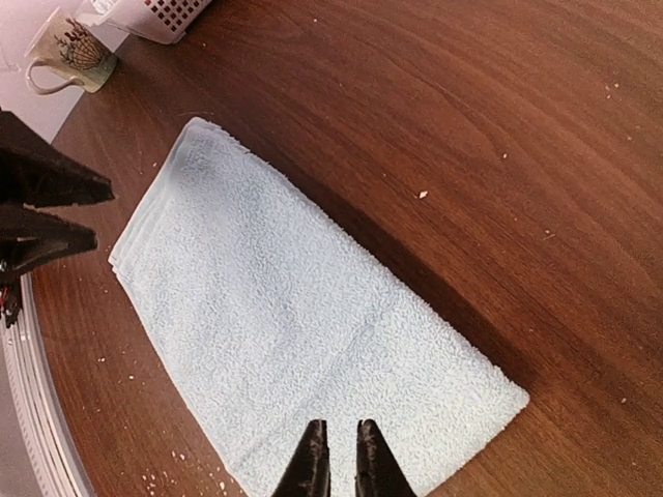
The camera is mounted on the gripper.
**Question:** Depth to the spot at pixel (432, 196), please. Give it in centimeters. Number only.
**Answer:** 19.1

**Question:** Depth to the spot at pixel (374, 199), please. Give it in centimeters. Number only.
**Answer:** 20.4

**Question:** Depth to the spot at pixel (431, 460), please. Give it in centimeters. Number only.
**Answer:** 14.2

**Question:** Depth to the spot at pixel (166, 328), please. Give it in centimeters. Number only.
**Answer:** 22.7

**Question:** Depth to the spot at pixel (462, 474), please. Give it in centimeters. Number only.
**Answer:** 14.6

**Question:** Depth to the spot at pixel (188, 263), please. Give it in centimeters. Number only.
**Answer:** 23.0

